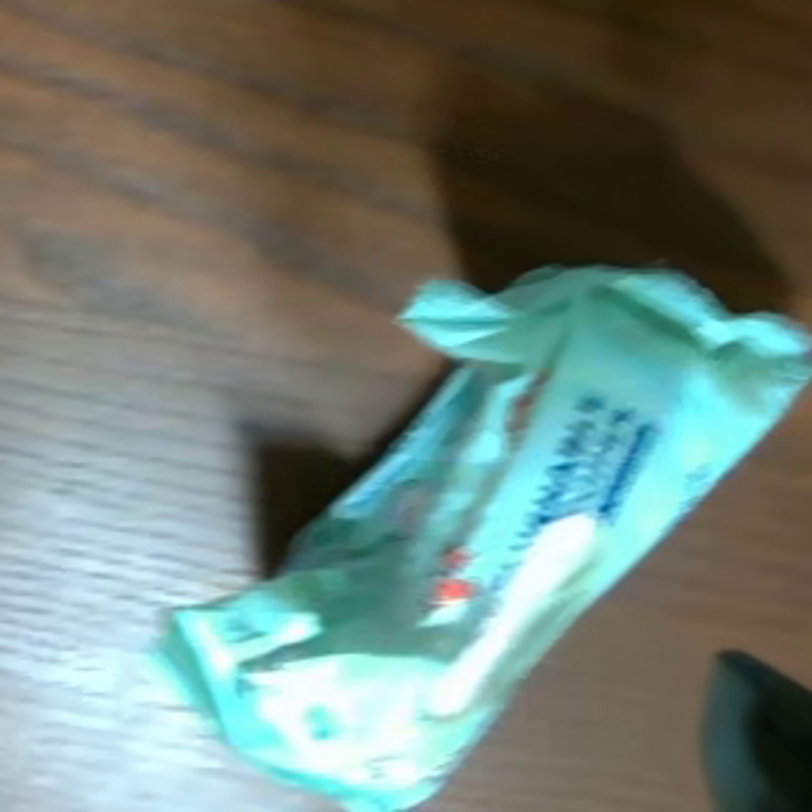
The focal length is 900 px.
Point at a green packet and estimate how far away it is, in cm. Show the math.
Location: (619, 386)
Edges: (236, 748), (671, 276)
Apparent size = √((671 − 236)² + (748 − 276)²) = 642 px
True size ≈ 10.7 cm
Depth = focal length × true size ÷ apparent size = 900 × 10.7 ÷ 642 = 15.0 cm
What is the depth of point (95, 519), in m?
0.184
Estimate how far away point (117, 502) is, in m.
0.183
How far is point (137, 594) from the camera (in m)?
0.188
